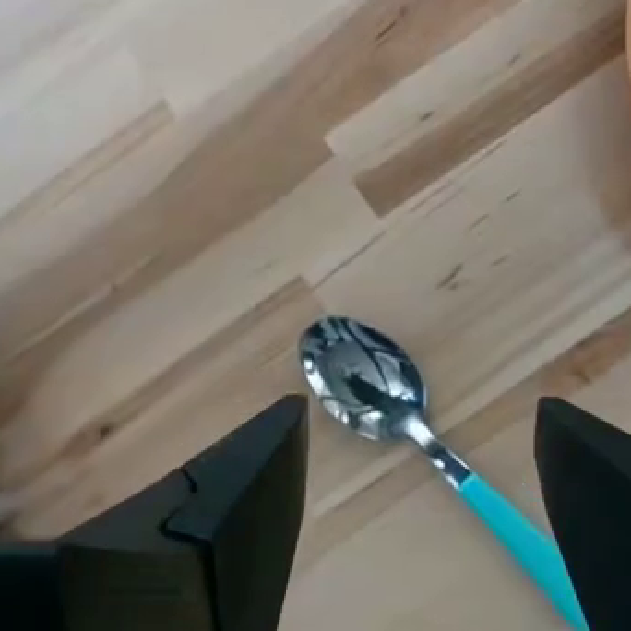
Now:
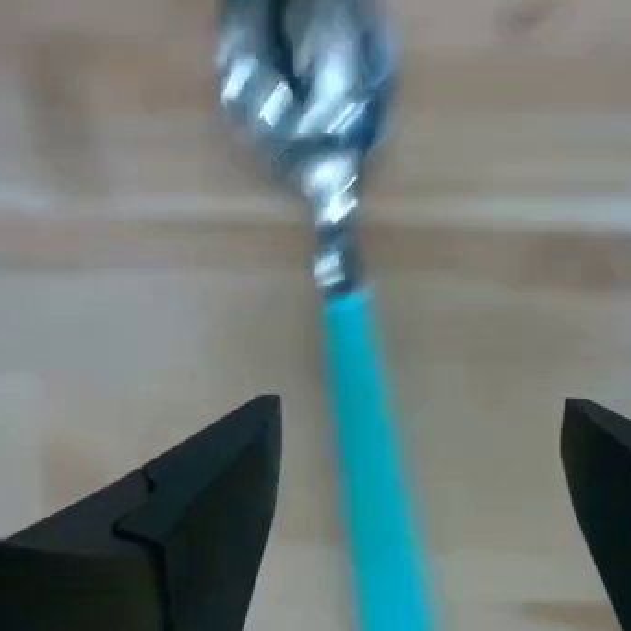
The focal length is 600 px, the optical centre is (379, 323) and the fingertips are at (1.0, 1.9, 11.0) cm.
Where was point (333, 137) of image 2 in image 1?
[402, 400]
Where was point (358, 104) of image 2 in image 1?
[401, 379]
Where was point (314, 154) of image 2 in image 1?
[398, 411]
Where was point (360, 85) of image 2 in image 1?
[399, 370]
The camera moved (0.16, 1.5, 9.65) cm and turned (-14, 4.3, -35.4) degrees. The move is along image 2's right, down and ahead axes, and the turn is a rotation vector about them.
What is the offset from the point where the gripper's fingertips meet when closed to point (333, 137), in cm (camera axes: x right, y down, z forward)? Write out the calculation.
Same point in image 1: (402, 400)
Lens distortion: small
Corrected for the turn = (402, 400) rotated by (14, -4.3, 35.4) degrees = (355, 247)
Parallax in y = 247 - 137 = 110 px
Pixels from centre = 247 - 323 = -76 px
Depth = (focal length × move down - pixels from centre × move ahead) / parallax = (600 × 1.5 - (-76) × 9.65) / 110 = (900 - (-733.4)) / 110 = 1633.4 / 110 = 14.8 cm
Right of the camera = (x - centre x) × depth / focal length = (333 - 379) × 14.8 / 600 = -1.1 cm
Down from the camera = (y - centre y) × depth / focal length = (137 - 323) × 14.8 / 600 = -4.6 cm
Offset = (right, down, depth) - fingertips = (-1.1, -4.6, 14.8) - (1.0, 1.9, 11.0) = (-2.1, -6.5, 3.8) cm
Is that point where the fingertips would close? no
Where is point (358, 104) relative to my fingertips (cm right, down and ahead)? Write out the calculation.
Same point in image 1: (401, 379)
Lens distortion: small
Corrected for the turn = (401, 379) rotated by (14, -4.3, 35.4) degrees = (366, 230)
Parallax in y = 230 - 104 = 126 px
Pixels from centre = 230 - 323 = -93 px
Depth = (focal length × move down - pixels from centre × move ahead) / parallax = (600 × 1.5 - (-93) × 9.65) / 126 = (900 - (-897.45)) / 126 = 1797.45 / 126 = 14.3 cm
Right of the camera = (x - centre x) × depth / focal length = (358 - 379) × 14.3 / 600 = -0.5 cm
Down from the camera = (y - centre y) × depth / focal length = (104 - 323) × 14.3 / 600 = -5.2 cm
Offset = (right, down, depth) - fingertips = (-0.5, -5.2, 14.3) - (1.0, 1.9, 11.0) = (-1.5, -7.1, 3.3) cm
Is that point where the fingertips would close? no
